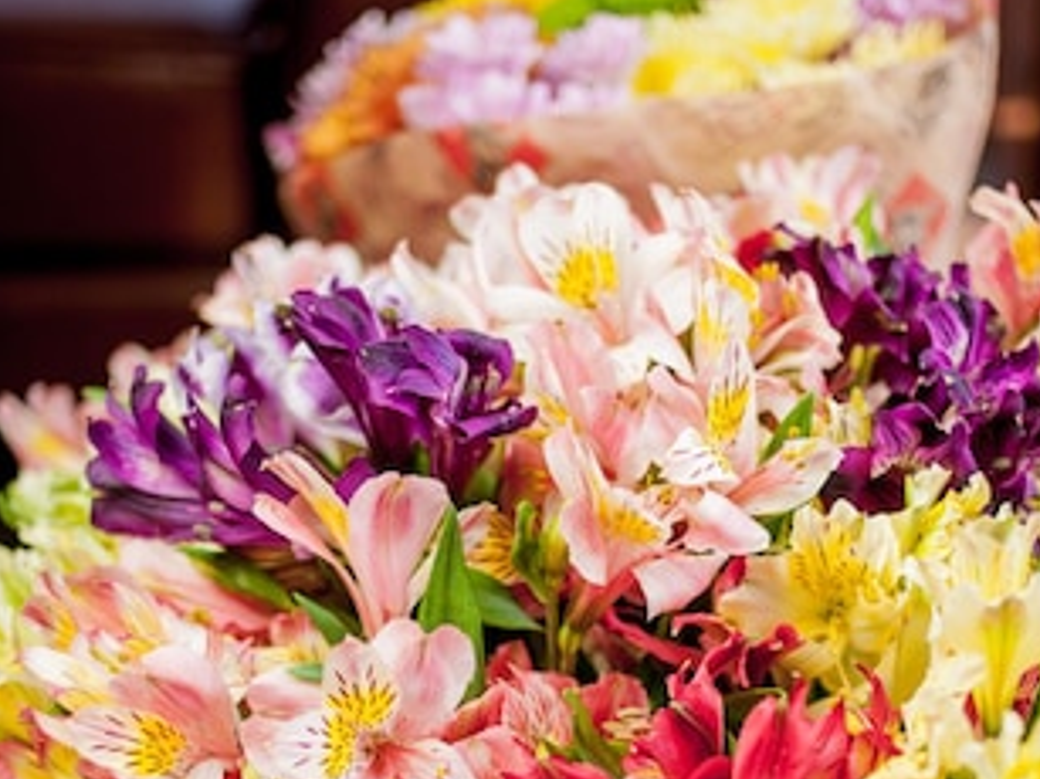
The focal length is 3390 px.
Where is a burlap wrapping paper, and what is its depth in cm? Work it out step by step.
Location: (685, 150)
Endpoints: (279, 191), (990, 116)
Apparent span = sqrt((990 - 279)^2 + (191 - 116)^2) = 715 px
Real span ≈ 28.7 cm
Distance = focal length * real span / apparent span = 3390 * 28.7 / 715 = 136.1 cm
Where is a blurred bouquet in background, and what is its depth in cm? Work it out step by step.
Location: (655, 62)
Endpoints: (269, 137), (994, 22)
Apparent span = sqrt((994 - 269)^2 + (137 - 22)^2) = 734 px
Real span ≈ 30.0 cm
Distance = focal length * real span / apparent span = 3390 * 30.0 / 734 = 138.6 cm
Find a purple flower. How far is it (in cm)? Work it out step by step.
Location: (929, 381)
Endpoints: (814, 238), (1028, 502)
Apparent span = sqrt((1028 - 814)^2 + (502 - 238)^2) = 340 px
Real span ≈ 10.4 cm
Distance = focal length * real span / apparent span = 3390 * 10.4 / 340 = 103.7 cm
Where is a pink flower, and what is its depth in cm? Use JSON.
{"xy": [367, 733], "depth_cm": 98.8}
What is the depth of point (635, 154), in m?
1.353
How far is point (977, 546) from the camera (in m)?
0.962
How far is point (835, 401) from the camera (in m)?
1.073
